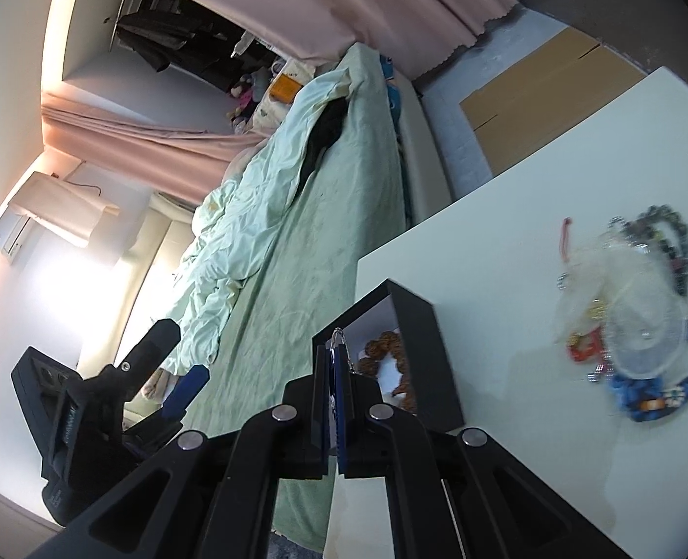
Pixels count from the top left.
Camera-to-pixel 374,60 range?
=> It's roughly 105.1 centimetres from the lens.
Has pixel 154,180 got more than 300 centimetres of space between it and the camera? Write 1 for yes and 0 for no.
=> 0
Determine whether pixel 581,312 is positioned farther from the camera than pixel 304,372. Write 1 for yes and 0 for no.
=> 0
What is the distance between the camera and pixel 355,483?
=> Maybe 24.1 centimetres.
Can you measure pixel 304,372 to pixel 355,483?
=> My estimate is 18.7 centimetres.
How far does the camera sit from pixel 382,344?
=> Depth: 27.4 centimetres.
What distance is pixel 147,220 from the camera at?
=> Estimated at 213.4 centimetres.
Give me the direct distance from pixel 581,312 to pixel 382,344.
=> Around 17.7 centimetres, point to point.
